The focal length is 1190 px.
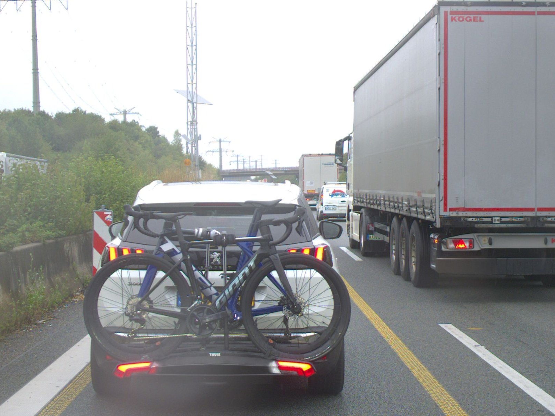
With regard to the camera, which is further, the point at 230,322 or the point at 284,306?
the point at 284,306

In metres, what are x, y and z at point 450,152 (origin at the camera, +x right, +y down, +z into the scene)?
(2.20, -0.70, 15.12)

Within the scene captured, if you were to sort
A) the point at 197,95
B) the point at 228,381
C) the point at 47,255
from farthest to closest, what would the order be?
the point at 197,95 → the point at 47,255 → the point at 228,381

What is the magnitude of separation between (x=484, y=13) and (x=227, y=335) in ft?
28.8

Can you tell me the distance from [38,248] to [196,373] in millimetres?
7605

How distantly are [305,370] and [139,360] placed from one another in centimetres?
103

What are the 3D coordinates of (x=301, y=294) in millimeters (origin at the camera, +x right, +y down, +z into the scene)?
(158, 570, 7908)

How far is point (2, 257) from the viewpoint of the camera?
12542 mm

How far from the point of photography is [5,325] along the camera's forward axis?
11.7 m

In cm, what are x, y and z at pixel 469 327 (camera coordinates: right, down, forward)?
(215, 132, 1328)

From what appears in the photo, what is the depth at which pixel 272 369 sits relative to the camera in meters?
7.20

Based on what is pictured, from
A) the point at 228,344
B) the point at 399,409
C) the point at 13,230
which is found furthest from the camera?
the point at 13,230

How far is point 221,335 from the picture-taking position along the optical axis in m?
7.17

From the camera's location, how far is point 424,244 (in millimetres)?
18339

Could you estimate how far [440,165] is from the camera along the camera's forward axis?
1573 centimetres

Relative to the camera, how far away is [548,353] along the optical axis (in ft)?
36.3

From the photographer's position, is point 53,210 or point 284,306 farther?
point 53,210

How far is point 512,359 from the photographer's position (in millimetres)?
10654

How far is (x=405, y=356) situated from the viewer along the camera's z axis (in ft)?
36.0

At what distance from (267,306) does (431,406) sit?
1477 millimetres

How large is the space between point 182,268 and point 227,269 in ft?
1.13

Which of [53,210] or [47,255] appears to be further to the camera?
[53,210]

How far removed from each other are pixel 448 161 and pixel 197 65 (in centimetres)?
4940
